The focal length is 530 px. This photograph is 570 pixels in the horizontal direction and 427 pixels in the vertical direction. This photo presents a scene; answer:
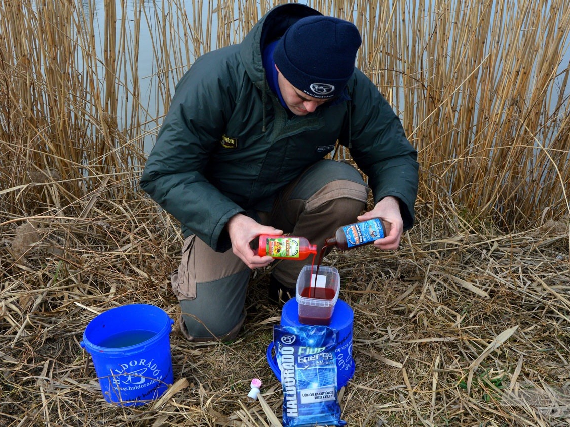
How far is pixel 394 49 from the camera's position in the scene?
257 cm

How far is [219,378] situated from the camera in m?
1.81

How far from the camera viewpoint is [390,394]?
5.75 ft

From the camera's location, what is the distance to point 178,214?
174 centimetres

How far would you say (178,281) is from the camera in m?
2.08

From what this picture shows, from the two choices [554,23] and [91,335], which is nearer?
[91,335]

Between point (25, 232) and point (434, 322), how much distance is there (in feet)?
5.64

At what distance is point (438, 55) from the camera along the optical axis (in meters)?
2.51

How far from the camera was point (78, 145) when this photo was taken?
8.73 ft

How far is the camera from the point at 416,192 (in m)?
1.96

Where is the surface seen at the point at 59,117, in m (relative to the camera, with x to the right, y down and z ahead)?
(-1.06, -0.45, 2.51)

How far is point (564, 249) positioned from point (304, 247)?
157cm

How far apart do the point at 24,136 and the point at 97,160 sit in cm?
33

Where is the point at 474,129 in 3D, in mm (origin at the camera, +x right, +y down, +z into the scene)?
(973, -430, 2716)

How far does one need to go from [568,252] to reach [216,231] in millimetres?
1766

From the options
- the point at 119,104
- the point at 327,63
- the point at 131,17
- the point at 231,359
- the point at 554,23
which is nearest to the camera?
the point at 327,63

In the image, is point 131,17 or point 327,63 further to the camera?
point 131,17

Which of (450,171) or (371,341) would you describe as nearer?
(371,341)

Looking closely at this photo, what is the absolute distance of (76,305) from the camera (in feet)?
6.99

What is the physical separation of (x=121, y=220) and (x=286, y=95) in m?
1.19

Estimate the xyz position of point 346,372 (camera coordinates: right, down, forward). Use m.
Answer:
(0.21, 0.53, 1.77)

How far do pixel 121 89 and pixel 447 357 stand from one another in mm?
2076

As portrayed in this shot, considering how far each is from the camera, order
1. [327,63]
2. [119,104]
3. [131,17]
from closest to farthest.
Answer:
1. [327,63]
2. [119,104]
3. [131,17]
